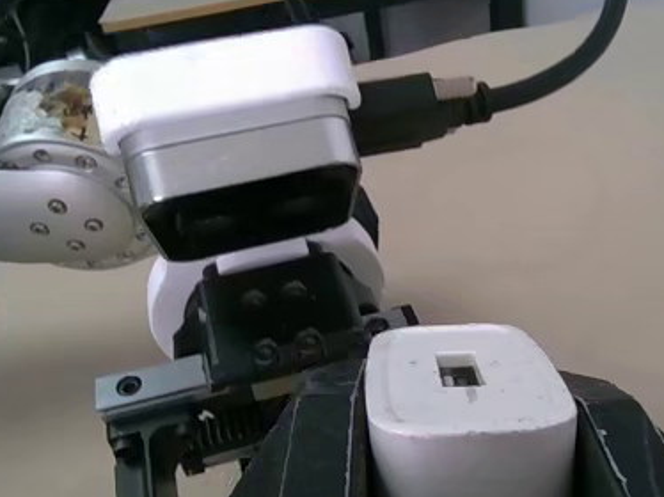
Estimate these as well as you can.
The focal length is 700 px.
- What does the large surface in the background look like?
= A plain beige surface
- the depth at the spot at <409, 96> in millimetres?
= 161
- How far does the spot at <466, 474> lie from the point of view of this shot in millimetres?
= 68
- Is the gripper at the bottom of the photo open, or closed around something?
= It appears closed around a white object with a small square hole in its top.
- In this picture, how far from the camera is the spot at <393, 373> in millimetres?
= 81
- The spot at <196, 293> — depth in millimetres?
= 198
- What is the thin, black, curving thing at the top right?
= It is a cable, plugged into the side of a silver and white device.
